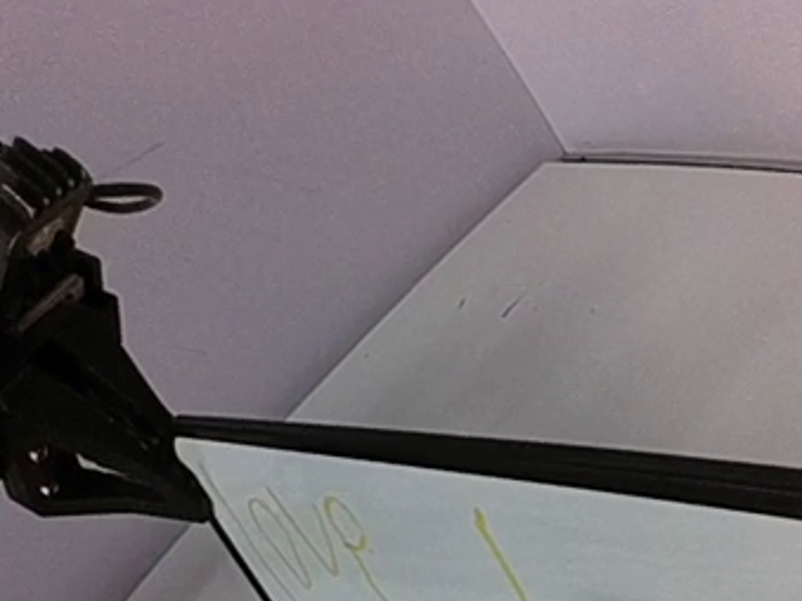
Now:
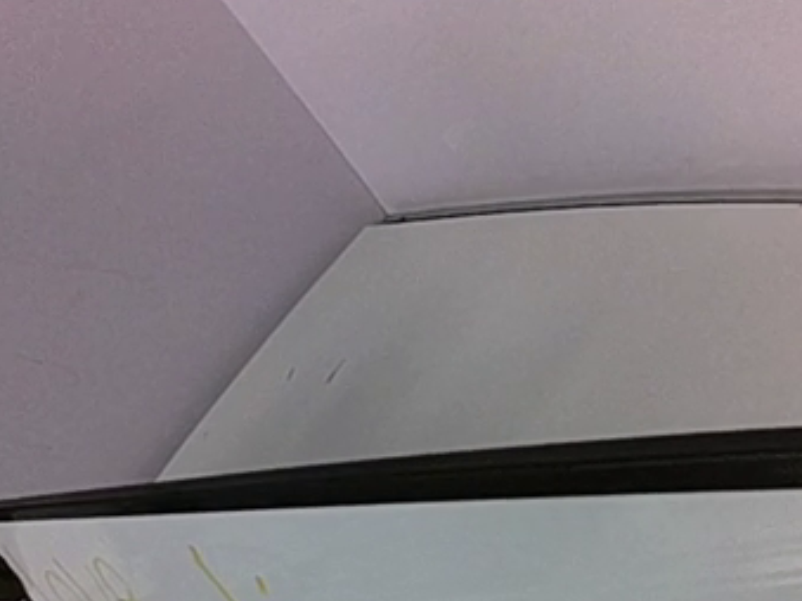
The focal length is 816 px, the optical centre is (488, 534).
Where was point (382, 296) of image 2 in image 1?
[561, 237]
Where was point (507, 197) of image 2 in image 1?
[695, 151]
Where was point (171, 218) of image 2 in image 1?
[347, 134]
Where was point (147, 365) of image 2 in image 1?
[310, 280]
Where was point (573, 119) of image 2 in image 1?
[777, 82]
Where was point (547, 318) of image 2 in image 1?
[741, 282]
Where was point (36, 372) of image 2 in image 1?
[196, 276]
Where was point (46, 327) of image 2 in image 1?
[209, 232]
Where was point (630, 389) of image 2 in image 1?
out of view
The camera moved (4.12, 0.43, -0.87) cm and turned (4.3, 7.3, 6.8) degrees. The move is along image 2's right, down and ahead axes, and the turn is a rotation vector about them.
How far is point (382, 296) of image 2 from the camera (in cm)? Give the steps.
Match in image 1: (561, 237)
Lens distortion: too large to triangulate
Depth ≈ 67.1 cm
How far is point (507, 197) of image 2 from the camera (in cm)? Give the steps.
Match in image 1: (695, 151)
Lens distortion: too large to triangulate
Depth ≈ 69.4 cm
